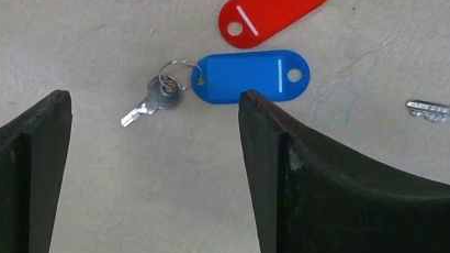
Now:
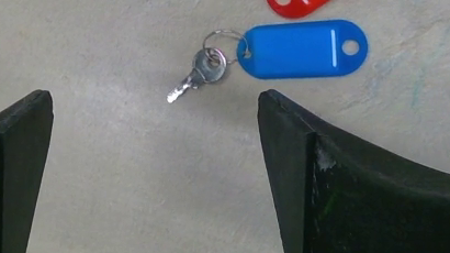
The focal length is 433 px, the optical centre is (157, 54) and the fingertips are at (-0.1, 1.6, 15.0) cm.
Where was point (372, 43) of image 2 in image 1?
[313, 71]
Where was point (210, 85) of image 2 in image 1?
[164, 111]
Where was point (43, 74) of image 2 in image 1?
out of view
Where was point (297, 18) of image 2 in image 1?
[248, 47]
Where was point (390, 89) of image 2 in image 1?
[327, 112]
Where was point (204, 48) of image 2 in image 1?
[159, 76]
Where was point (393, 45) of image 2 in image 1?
[331, 73]
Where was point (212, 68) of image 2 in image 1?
[166, 94]
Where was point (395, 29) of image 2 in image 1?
[333, 59]
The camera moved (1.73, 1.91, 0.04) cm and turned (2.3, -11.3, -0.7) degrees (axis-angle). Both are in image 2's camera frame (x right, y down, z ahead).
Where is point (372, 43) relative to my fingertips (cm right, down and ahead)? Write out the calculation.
Match in image 1: (313, 71)
Lens distortion: small
Corrected for the turn = (313, 71) rotated by (-2.3, 11.3, 0.7) degrees = (419, 94)
Shift in y = 94 − 43 = 51 px
Pixels from centre = 94 − 54 = 40 px
Depth = (focal length × move down − pixels from centre × move ahead) / shift = (433 × 1.91 − 40 × 0.04) / 51 = (827.03 − 1.6) / 51 = 825.43 / 51 = 16.2 cm
Right of the camera = (x − centre x) × depth / focal length = (372 − 157) × 16.2 / 433 = 8.0 cm
Down from the camera = (y − centre y) × depth / focal length = (43 − 54) × 16.2 / 433 = -0.4 cm
From the fingertips = (right, down, depth) − fingertips = (8.0, -0.4, 16.2) − (-0.1, 1.6, 15.0) = (8.1, -2.0, 1.2) cm
Between the fingers? no
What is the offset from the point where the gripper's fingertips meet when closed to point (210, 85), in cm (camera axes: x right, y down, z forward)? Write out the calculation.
Match in image 1: (164, 111)
Lens distortion: small
Corrected for the turn = (164, 111) rotated by (-2.3, 11.3, 0.7) degrees = (250, 131)
Shift in y = 131 − 85 = 46 px
Pixels from centre = 131 − 54 = 77 px
Depth = (focal length × move down − pixels from centre × move ahead) / shift = (433 × 1.91 − 77 × 0.04) / 46 = (827.03 − 3.08) / 46 = 823.95 / 46 = 17.9 cm
Right of the camera = (x − centre x) × depth / focal length = (210 − 157) × 17.9 / 433 = 2.2 cm
Down from the camera = (y − centre y) × depth / focal length = (85 − 54) × 17.9 / 433 = 1.3 cm
From the fingertips = (right, down, depth) − fingertips = (2.2, 1.3, 17.9) − (-0.1, 1.6, 15.0) = (2.3, -0.3, 2.9) cm
Between the fingers? no
